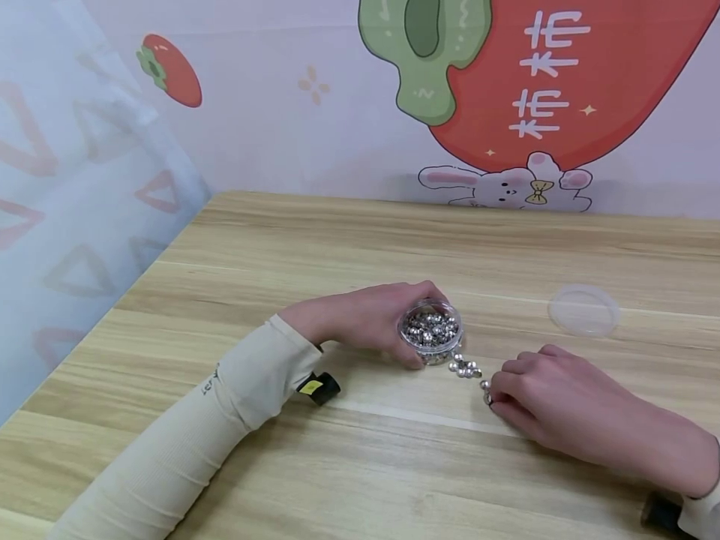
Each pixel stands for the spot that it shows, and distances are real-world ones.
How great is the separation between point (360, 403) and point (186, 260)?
0.355 metres

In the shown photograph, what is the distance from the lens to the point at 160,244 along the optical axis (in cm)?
61.5

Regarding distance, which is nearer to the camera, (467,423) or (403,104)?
(467,423)

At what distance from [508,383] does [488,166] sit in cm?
31.6

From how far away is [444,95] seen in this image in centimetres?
39.6

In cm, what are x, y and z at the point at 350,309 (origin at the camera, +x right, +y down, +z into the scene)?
(-0.8, 4.0, 32.6)

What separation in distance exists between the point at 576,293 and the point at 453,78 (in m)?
0.309

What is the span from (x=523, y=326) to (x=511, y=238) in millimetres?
149

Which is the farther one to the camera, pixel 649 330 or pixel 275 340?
pixel 649 330

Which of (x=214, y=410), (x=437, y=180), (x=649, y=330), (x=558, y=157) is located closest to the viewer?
(x=214, y=410)

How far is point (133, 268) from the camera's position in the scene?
0.579 metres

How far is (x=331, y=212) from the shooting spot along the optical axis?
0.575 m

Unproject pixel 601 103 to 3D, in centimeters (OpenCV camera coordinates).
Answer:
(26.2, -20.4, 35.1)

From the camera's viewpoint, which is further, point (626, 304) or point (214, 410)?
point (626, 304)

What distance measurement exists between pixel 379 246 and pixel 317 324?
0.219m

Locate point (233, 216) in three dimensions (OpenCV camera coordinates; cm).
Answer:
(-20.2, -9.7, 60.9)

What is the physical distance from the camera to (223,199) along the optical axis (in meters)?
0.650

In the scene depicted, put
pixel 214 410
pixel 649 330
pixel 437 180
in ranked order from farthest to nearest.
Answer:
1. pixel 437 180
2. pixel 649 330
3. pixel 214 410

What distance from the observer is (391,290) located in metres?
0.358

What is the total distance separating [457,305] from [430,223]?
16.1 cm

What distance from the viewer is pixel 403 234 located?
0.513 metres

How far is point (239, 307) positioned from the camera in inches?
18.61

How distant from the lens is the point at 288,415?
0.367 metres
